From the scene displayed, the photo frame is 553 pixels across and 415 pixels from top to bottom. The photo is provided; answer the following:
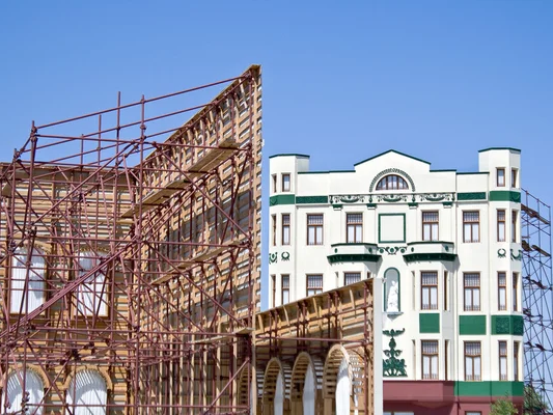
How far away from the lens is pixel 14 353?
111ft

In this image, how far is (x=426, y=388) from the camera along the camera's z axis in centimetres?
5105

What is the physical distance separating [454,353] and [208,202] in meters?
22.2

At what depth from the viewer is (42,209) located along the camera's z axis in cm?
3966

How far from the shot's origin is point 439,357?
51.5m

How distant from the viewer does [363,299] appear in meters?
24.2

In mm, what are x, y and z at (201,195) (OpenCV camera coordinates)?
(-2150, -343, 33580)

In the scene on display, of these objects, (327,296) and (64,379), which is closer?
(327,296)

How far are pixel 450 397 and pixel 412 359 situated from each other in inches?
92.6

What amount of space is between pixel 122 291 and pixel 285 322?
835 centimetres

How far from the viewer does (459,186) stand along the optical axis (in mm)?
53001

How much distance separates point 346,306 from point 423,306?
27522 millimetres

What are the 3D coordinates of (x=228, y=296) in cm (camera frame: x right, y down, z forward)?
(-126, 234, 3079)

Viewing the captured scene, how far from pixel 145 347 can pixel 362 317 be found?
1363 cm

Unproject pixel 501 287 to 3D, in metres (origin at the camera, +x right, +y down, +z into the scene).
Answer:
(10.13, 3.62, 52.39)

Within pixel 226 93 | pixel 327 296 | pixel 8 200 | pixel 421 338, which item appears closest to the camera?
pixel 327 296

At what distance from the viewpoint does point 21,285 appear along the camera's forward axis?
40.0 meters

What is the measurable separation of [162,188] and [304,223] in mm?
22434

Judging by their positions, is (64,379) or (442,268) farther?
(442,268)

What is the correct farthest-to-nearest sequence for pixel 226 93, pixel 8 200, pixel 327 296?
pixel 8 200, pixel 226 93, pixel 327 296

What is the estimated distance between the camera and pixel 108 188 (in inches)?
1634

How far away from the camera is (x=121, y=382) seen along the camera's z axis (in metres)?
40.1

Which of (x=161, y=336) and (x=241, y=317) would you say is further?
(x=161, y=336)
